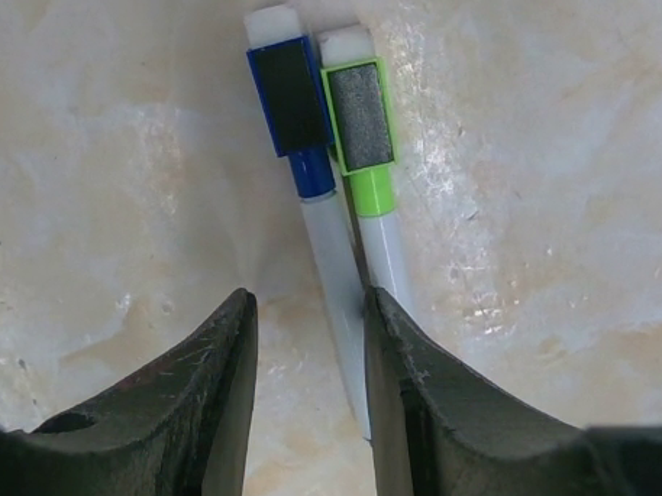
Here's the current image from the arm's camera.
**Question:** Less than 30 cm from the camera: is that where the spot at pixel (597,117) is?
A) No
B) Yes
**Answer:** B) Yes

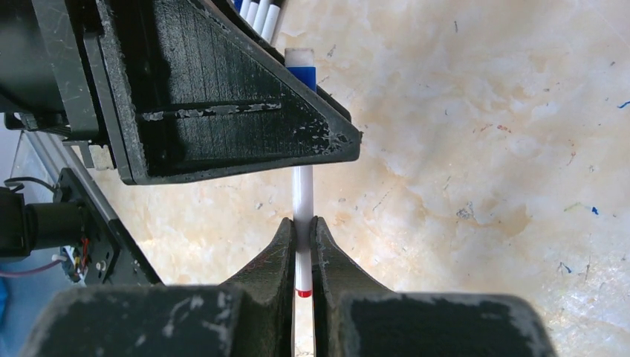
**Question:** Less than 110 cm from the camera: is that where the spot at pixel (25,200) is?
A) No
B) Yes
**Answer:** B) Yes

